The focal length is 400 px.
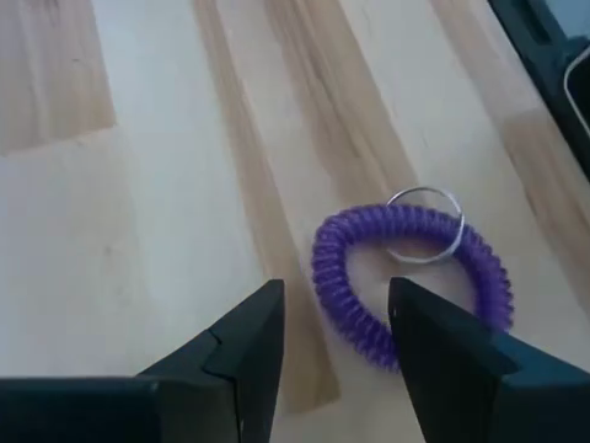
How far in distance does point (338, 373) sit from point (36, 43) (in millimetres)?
148

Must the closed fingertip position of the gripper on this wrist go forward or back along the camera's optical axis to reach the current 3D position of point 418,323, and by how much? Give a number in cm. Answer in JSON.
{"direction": "back", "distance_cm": 2.5}

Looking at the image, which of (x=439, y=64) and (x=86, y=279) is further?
(x=439, y=64)

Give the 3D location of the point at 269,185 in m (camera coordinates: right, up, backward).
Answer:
(-0.008, 0.011, -0.123)

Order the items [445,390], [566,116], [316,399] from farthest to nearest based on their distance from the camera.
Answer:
[566,116]
[316,399]
[445,390]

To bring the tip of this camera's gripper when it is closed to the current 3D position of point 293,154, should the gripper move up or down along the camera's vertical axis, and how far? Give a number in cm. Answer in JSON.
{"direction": "up", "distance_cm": 4.1}

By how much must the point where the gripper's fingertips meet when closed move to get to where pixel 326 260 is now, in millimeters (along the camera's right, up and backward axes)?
(-4, 9, -2)

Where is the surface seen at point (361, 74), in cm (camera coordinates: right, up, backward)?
(2.3, 5.0, -13.5)

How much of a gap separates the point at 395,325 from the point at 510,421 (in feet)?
0.149

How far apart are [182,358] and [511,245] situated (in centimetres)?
10.0

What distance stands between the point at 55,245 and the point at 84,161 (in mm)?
27

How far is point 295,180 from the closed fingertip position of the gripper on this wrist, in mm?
38

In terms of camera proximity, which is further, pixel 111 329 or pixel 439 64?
pixel 439 64

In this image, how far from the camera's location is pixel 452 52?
13.8 cm

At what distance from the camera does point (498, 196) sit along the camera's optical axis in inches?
4.81

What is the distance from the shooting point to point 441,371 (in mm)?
74

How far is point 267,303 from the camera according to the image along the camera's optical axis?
8.7 cm

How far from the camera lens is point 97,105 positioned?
13.2 cm

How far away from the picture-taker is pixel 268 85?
5.28 inches

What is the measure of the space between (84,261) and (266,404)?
0.236 ft

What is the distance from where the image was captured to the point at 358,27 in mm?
141

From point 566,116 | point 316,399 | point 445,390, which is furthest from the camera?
point 566,116

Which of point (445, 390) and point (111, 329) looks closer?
point (445, 390)

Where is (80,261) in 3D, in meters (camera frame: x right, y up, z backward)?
(-0.062, -0.012, -0.117)

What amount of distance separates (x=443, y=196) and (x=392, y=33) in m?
0.062

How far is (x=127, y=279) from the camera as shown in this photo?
0.115m

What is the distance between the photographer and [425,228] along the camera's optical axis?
11.4cm
